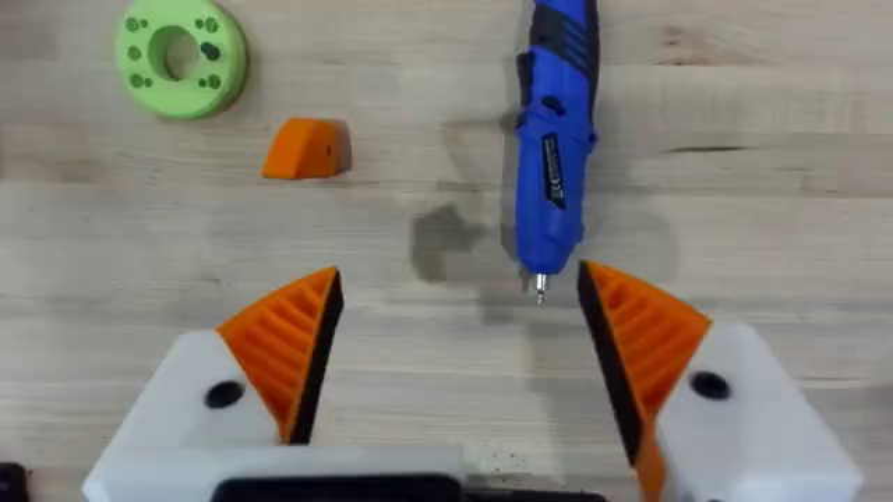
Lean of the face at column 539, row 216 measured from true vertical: 78°
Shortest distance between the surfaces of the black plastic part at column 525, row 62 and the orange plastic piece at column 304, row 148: 12.8 cm
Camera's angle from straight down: 11°
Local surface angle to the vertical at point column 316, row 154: 3°
